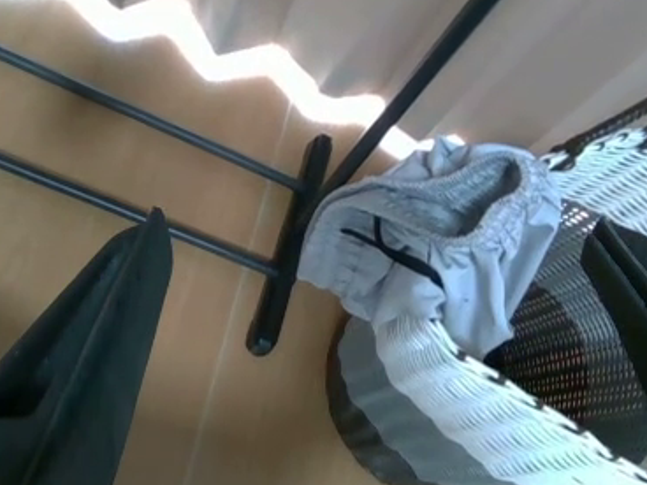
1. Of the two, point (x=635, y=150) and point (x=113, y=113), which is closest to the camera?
point (x=635, y=150)
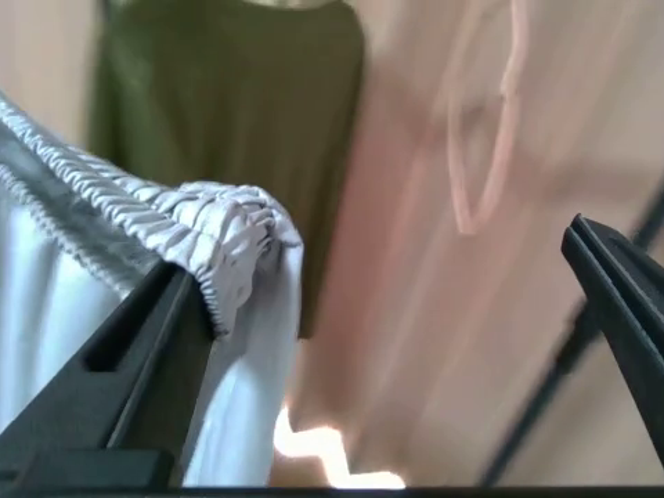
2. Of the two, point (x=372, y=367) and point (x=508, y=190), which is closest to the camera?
point (x=508, y=190)
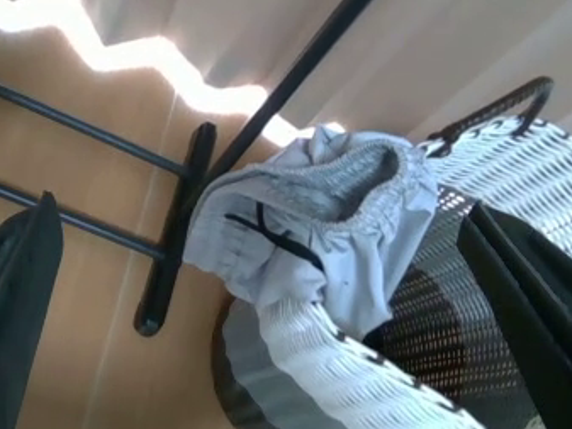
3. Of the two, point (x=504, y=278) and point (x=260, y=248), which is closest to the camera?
point (x=504, y=278)
